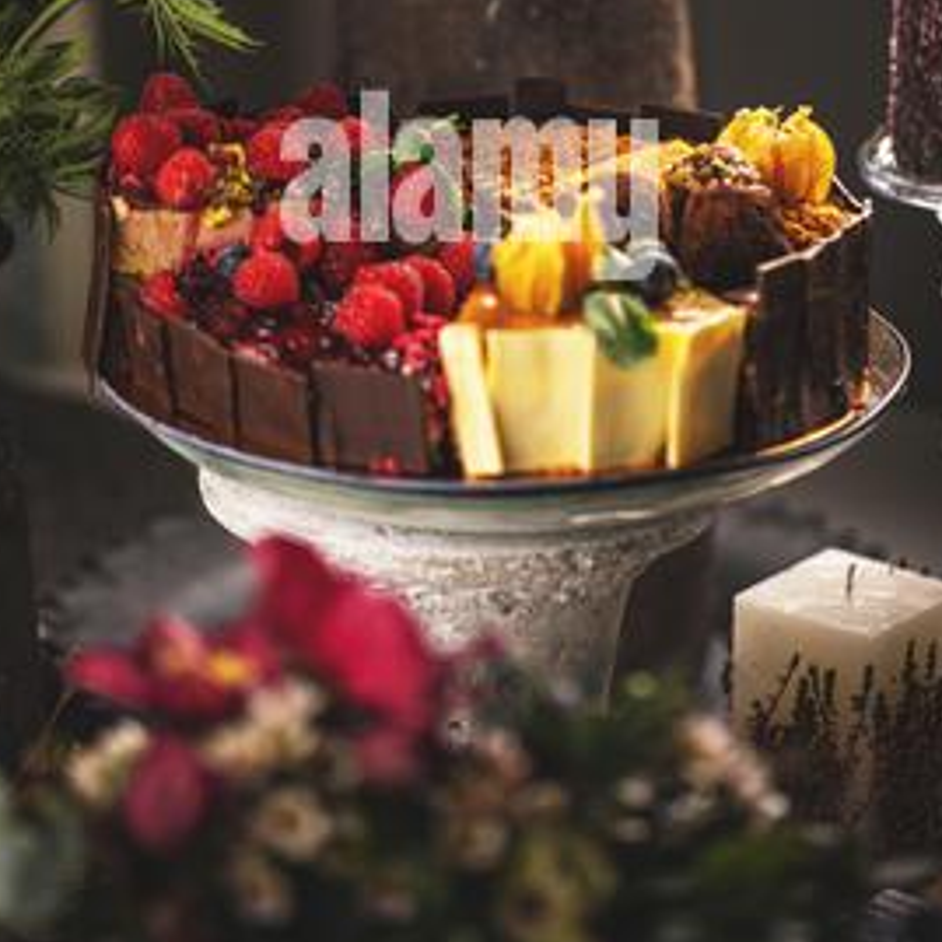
What is the depth separation between the caramel glazed cake at (481, 306) and the spot at (884, 460), the farther of the two? In m, please.
0.63

Q: distance between the cake stand at (516, 527) and the white pillar candle at (838, 632)? In m, please.
0.17

Checking: how far is the cake stand at (516, 527) from my camera right now? In m, please.
1.27

distance from the spot at (432, 600) to the caramel glazed cake at (481, 306)? In m, please.
0.11

What distance is the white pillar candle at (838, 632) from the camera at? In m, please.
1.40

What distance is the spot at (754, 141) from the camera at? In m, please.
1.38

Estimate the distance between the camera and the spot at (432, 600). In m, please.
1.32

